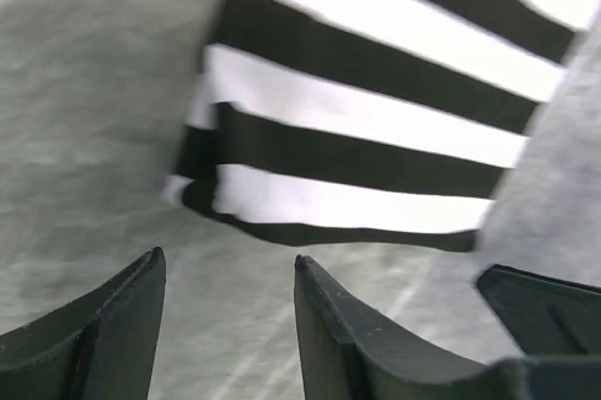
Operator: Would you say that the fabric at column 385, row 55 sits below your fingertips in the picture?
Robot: No.
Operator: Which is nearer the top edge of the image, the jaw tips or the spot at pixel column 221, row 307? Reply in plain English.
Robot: The jaw tips are closer to the top edge than the spot at pixel column 221, row 307.
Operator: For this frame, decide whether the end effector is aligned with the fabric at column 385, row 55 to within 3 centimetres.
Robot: No.
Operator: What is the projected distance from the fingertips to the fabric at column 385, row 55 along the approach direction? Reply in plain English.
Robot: Roughly 9.2 centimetres.
